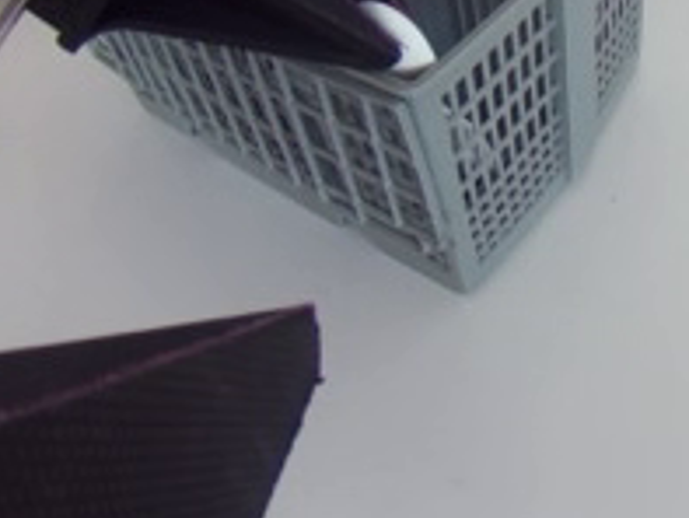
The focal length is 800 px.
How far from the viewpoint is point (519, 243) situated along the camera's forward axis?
0.303 m

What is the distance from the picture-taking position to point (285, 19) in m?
0.183

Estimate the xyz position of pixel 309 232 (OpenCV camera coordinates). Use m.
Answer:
(-0.015, -0.011, 0.333)

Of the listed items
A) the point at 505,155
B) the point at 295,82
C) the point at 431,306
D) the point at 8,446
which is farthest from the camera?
the point at 431,306

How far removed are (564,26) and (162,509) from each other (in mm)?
201

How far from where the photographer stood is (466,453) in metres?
0.268

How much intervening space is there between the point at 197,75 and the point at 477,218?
0.117m

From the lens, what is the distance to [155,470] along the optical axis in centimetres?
7.8

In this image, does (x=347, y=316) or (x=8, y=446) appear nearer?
(x=8, y=446)

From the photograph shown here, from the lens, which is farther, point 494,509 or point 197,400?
point 494,509

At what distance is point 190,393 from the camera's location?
0.084 m

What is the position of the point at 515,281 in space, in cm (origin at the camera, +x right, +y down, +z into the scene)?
(6.4, 0.9, 29.5)

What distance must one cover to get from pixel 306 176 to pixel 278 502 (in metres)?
0.120

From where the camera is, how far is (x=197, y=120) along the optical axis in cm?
33.9

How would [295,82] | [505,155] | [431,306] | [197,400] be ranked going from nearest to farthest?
[197,400], [295,82], [505,155], [431,306]

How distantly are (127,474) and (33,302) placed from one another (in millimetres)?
308

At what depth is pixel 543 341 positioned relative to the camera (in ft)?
0.920

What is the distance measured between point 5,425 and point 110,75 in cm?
39.7

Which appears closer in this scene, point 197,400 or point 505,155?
point 197,400

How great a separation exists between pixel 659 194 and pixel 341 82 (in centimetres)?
15.1

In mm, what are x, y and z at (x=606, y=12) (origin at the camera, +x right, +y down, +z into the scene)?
(92, -88, 263)

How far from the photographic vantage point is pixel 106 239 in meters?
0.361

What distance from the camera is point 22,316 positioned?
351 millimetres
